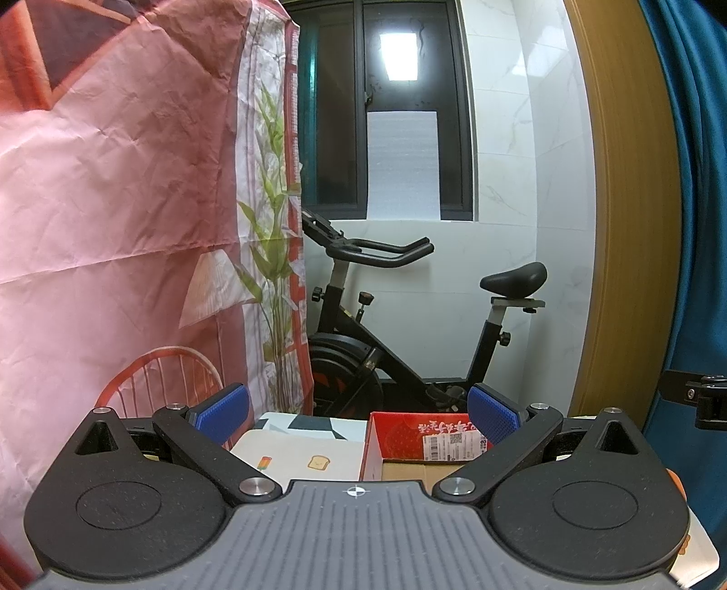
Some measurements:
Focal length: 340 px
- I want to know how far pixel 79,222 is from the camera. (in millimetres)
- That's 282 mm.
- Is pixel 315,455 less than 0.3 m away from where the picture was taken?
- no
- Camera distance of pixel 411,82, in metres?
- Pixel 411,82 sits about 1.336 m away.
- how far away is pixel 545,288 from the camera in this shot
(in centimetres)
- 119.1 cm from the camera.
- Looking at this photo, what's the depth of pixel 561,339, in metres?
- Close to 1.028 m.
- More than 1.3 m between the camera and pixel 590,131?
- no
